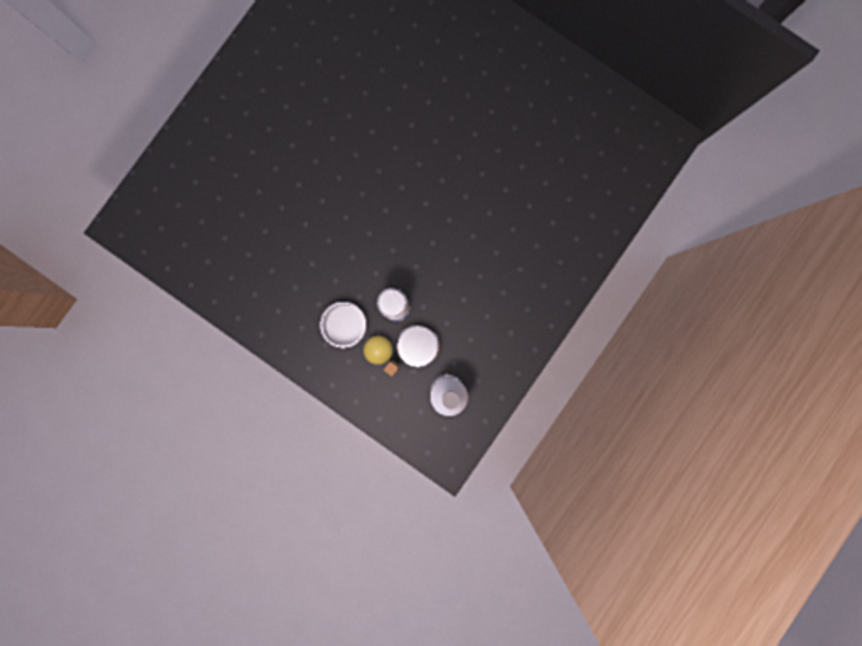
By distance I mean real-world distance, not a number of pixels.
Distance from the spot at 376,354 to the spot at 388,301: 13 centimetres
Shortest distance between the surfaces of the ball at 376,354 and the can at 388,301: 4 centimetres
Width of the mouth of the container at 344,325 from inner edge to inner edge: 8 centimetres
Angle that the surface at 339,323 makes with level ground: 1 degree
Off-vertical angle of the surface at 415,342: 90 degrees
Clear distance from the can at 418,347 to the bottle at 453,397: 3 centimetres
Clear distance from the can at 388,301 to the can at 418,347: 2 centimetres
